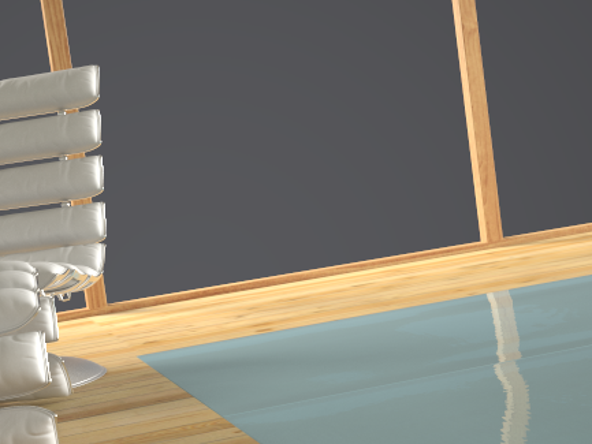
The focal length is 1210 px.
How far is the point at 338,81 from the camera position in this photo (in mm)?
5477

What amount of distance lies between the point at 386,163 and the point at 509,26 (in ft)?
2.88

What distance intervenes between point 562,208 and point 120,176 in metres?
2.12

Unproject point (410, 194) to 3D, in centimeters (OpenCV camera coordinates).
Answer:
(52, -12, 560)

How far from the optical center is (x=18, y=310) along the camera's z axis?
264 cm

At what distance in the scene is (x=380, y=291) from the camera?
4.73m

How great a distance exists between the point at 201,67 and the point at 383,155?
93 centimetres

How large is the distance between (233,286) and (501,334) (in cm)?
201

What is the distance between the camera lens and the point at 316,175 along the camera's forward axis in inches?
215

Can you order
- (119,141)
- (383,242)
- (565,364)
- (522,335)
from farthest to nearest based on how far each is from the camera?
(383,242) > (119,141) > (522,335) > (565,364)

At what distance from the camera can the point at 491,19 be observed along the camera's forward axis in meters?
5.70

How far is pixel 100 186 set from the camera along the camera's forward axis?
3888mm

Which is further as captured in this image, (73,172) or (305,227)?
(305,227)

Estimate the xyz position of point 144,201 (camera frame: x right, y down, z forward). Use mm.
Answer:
(-657, -89, 5212)

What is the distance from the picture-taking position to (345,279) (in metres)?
5.26

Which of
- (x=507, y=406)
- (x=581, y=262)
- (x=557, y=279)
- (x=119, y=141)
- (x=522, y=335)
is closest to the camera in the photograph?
(x=507, y=406)

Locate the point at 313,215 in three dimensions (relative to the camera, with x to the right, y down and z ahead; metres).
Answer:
(0.08, -0.03, 5.46)

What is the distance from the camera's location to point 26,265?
2.98 m

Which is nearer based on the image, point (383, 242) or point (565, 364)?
point (565, 364)

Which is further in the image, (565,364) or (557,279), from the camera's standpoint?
(557,279)

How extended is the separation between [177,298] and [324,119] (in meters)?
1.04

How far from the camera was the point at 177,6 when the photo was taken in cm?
524

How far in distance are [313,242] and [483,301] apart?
143 centimetres
